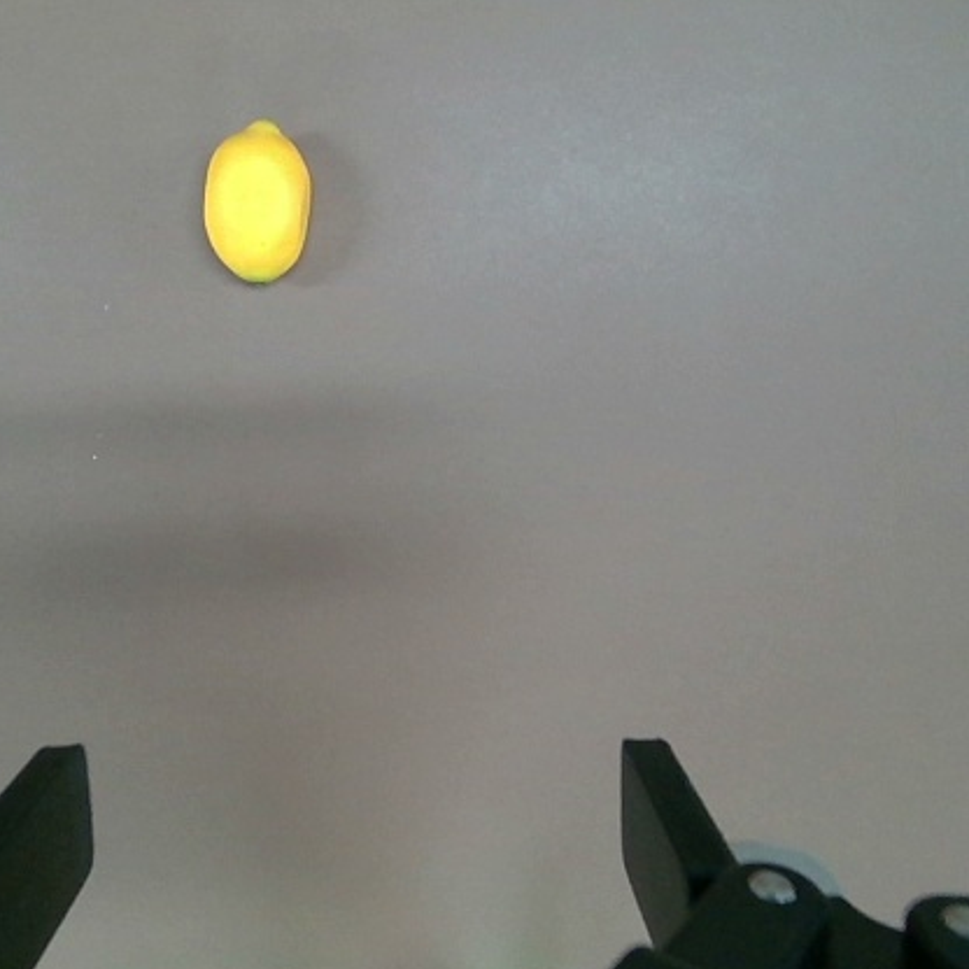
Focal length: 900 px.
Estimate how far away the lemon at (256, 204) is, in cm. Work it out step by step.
True size: about 8.9 cm
Endpoints: (256, 122), (256, 283)
Size in the image = 283 - 122 = 161 px
Distance from the camera = focal length * true size / size in the image = 900 * 8.9 / 161 = 49.8 cm
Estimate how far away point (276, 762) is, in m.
0.612
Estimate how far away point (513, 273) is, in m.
0.553
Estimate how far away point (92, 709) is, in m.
0.610
